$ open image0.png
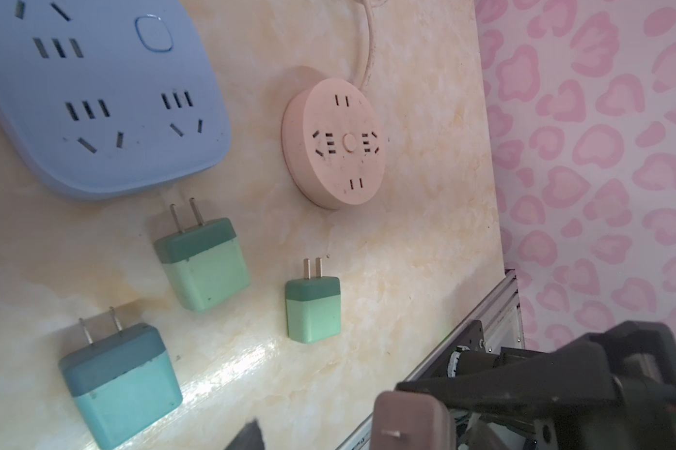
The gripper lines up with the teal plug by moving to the left.
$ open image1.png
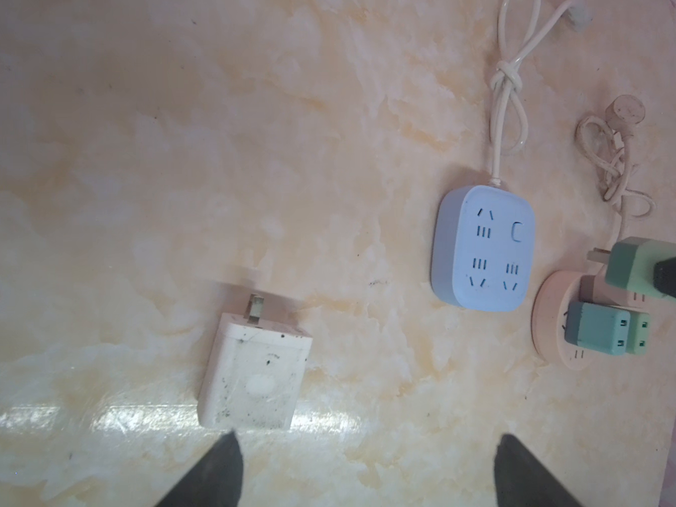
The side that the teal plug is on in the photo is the right.
